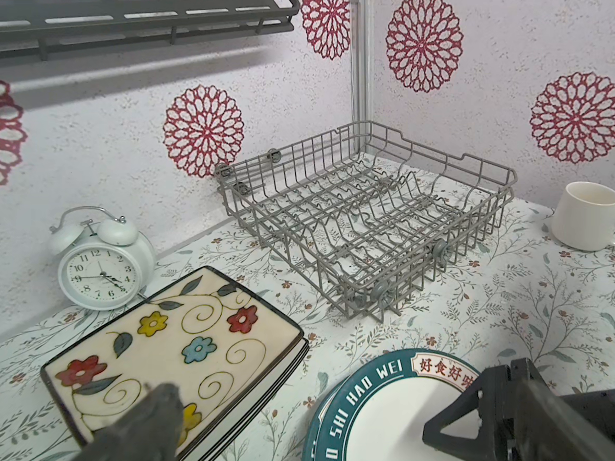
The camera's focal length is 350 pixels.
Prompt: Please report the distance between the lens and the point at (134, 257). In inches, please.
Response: 21.4

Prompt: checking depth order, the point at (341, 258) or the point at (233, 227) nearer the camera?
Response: point at (341, 258)

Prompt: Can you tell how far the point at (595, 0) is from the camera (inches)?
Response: 21.0

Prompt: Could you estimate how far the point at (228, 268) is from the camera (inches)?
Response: 25.0

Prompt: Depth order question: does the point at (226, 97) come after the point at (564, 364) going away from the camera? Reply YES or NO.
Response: YES

